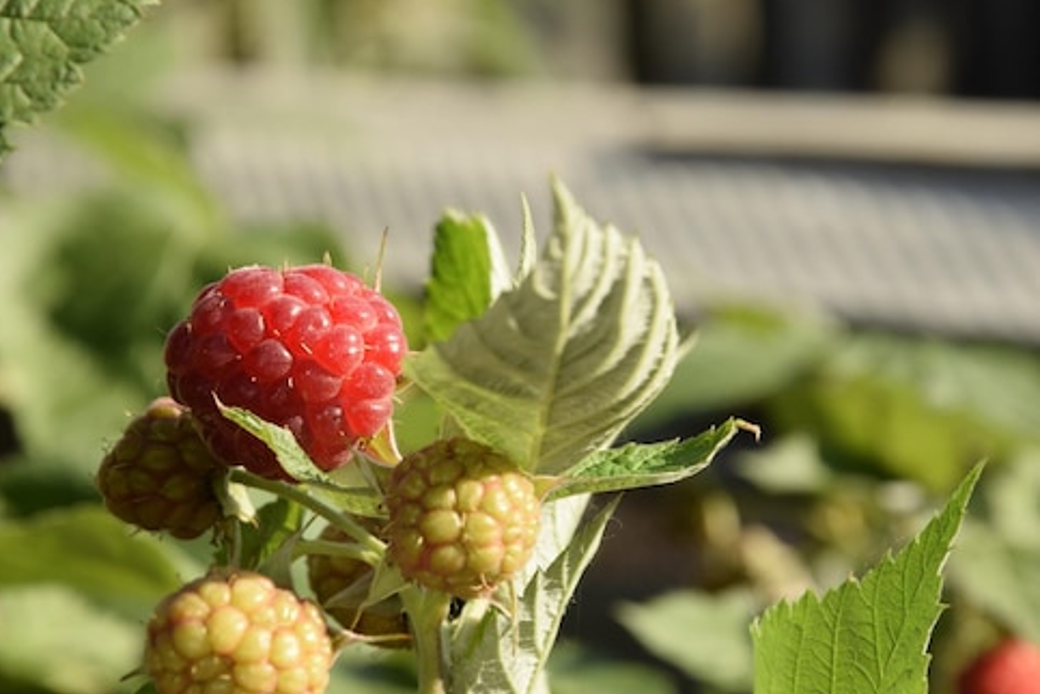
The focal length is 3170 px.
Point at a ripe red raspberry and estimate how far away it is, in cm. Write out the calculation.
Pixel: (287, 363)
Edge pixels: (166, 363), (401, 361)
Apparent size = sqrt((401 - 166)**2 + (363 - 361)**2) = 235 px
Physical size ~ 1.9 cm
Distance = focal length * physical size / apparent size = 3170 * 1.9 / 235 = 25.6 cm
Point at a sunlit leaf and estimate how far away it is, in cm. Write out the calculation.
Pixel: (560, 348)
Edge pixels: (474, 436), (647, 257)
Apparent size = sqrt((647 - 474)**2 + (436 - 257)**2) = 249 px
Physical size ~ 1.9 cm
Distance = focal length * physical size / apparent size = 3170 * 1.9 / 249 = 24.2 cm
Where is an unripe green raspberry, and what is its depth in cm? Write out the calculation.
Pixel: (237, 656)
Edge pixels: (147, 641), (328, 671)
Apparent size = sqrt((328 - 147)**2 + (671 - 641)**2) = 183 px
Physical size ~ 1.4 cm
Distance = focal length * physical size / apparent size = 3170 * 1.4 / 183 = 24.3 cm
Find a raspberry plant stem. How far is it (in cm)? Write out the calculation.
Pixel: (311, 505)
Edge pixels: (233, 470), (384, 546)
Apparent size = sqrt((384 - 233)**2 + (546 - 470)**2) = 169 px
Physical size ~ 1.4 cm
Distance = focal length * physical size / apparent size = 3170 * 1.4 / 169 = 26.3 cm
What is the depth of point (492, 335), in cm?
24.3
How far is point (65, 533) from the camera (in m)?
0.376
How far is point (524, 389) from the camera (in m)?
0.246
